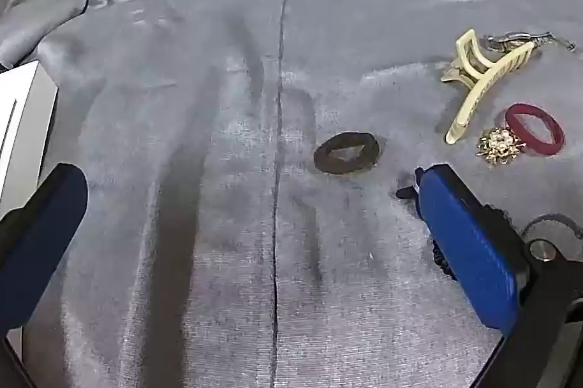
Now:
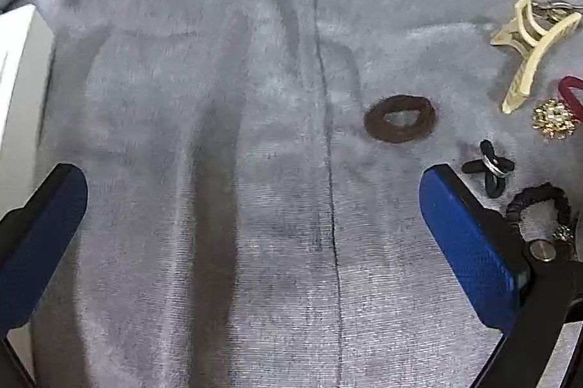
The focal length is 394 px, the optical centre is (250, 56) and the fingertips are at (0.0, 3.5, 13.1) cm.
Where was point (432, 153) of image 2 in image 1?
[373, 182]
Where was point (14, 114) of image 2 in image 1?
[18, 152]
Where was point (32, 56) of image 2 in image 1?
[35, 104]
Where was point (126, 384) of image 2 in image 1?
[96, 370]
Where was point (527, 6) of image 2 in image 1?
[472, 41]
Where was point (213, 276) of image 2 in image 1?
[171, 283]
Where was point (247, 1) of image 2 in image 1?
[221, 56]
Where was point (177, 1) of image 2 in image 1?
[161, 58]
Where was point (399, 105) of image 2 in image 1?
[346, 142]
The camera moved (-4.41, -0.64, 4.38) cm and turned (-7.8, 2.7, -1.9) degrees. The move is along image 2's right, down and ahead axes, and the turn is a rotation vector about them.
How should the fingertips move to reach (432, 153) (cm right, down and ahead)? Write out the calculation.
Same point in image 1: (373, 182)
Lens distortion: too large to triangulate
Depth by eye ≈ 22.2 cm
Right of the camera ≈ 11.4 cm
Down from the camera ≈ 6.1 cm
From the fingertips = (right, down, depth) − fingertips = (11.4, 6.1, 22.2) − (0.0, 3.5, 13.1) = (11.4, 2.6, 9.1) cm
Between the fingers? no
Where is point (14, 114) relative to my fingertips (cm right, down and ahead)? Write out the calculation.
Same point in image 1: (18, 152)
Lens distortion: too large to triangulate
Depth by eye ≈ 23.4 cm
Right of the camera ≈ -16.2 cm
Down from the camera ≈ 4.0 cm
From the fingertips = (right, down, depth) − fingertips = (-16.2, 4.0, 23.4) − (0.0, 3.5, 13.1) = (-16.2, 0.5, 10.3) cm
Between the fingers? no
